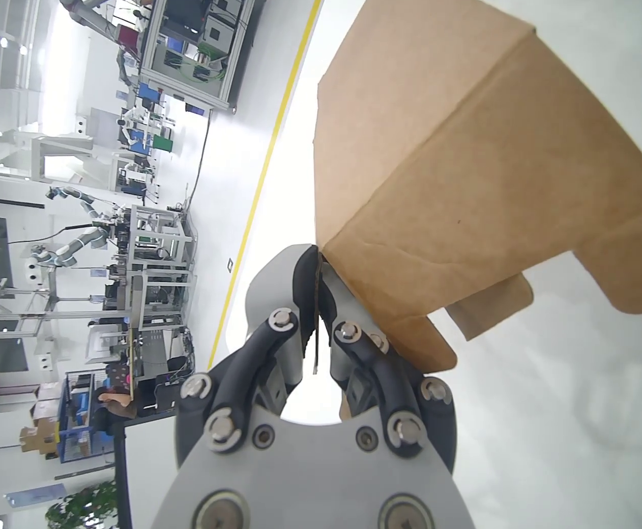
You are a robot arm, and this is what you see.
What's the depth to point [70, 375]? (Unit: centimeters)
404.2 cm

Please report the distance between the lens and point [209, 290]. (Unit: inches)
116.1 in

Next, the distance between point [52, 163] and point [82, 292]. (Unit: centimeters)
449.3 cm

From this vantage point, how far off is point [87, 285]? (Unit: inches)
178.8 in

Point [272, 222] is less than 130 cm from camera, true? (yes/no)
No

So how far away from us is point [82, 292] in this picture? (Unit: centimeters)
447.2 cm

